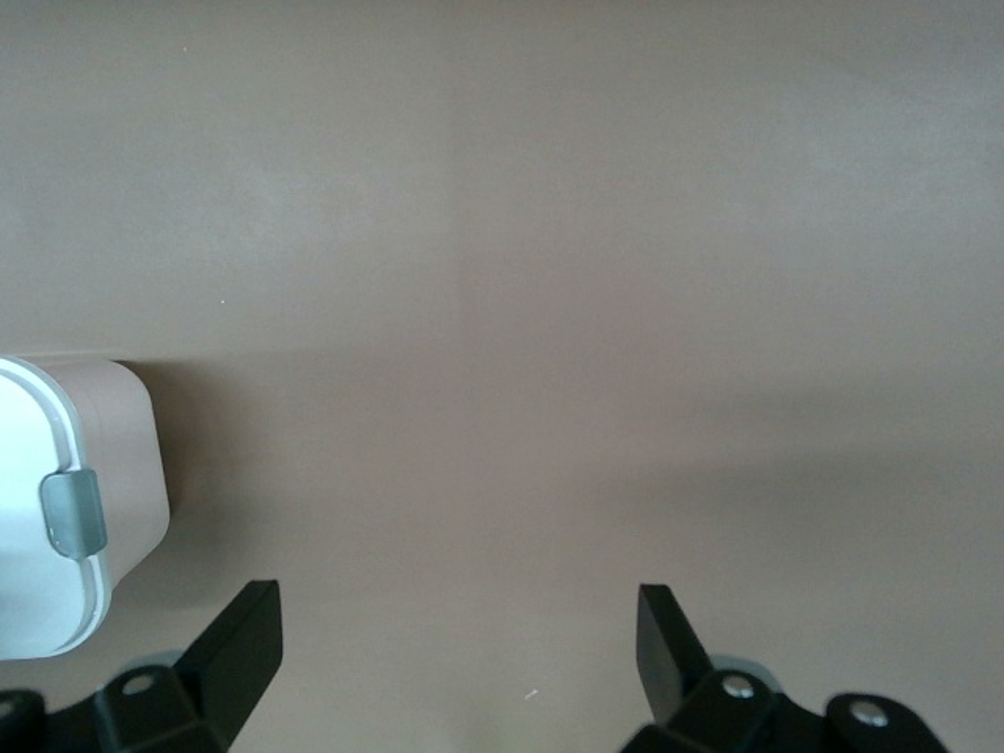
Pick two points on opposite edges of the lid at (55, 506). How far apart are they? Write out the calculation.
True size ≈ 20.5 cm
Edges: (55, 383), (55, 653)
Size in the image = 653 − 383 = 270 px
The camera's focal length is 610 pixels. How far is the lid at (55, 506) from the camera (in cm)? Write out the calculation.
Distance = focal length × true size ÷ size in the image = 610 × 20.5 ÷ 270 = 46.3 cm
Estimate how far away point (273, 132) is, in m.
0.53
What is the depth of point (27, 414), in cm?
42.8
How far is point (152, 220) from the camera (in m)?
0.55
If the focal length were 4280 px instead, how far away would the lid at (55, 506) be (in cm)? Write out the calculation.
Distance = focal length × true size ÷ size in the image = 4280 × 20.5 ÷ 270 = 325.0 cm
